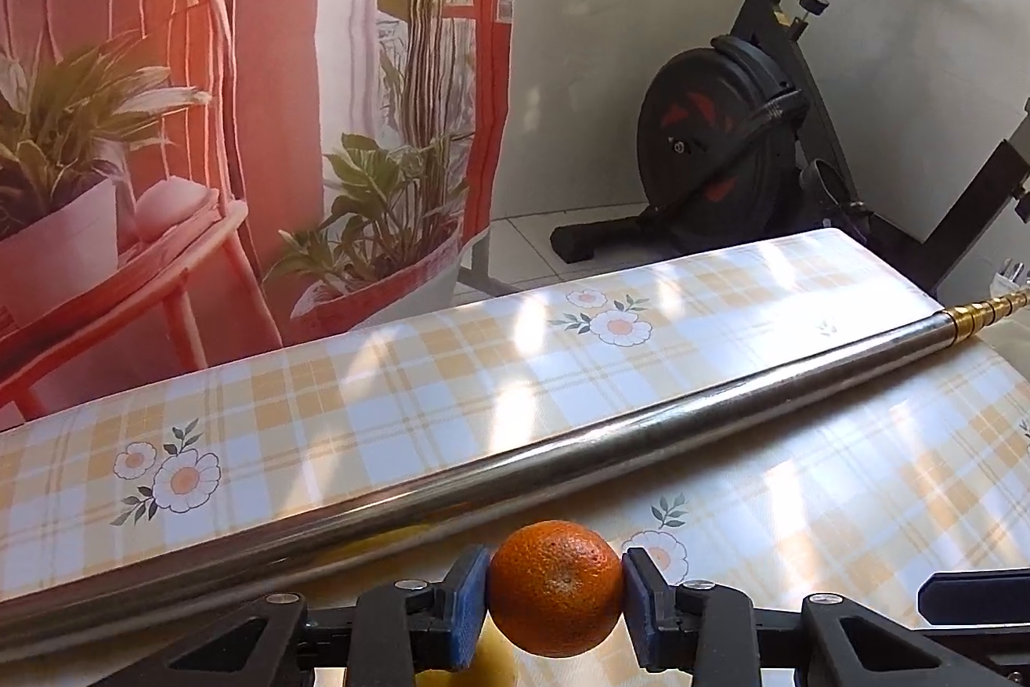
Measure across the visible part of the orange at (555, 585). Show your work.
Actual size: about 3.3 cm
Endpoints: (555, 520), (555, 658)
Size in pixels = 658 - 520 = 138 px
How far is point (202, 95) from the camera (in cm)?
39.6
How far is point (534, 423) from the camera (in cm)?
29.9
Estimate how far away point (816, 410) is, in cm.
32.6
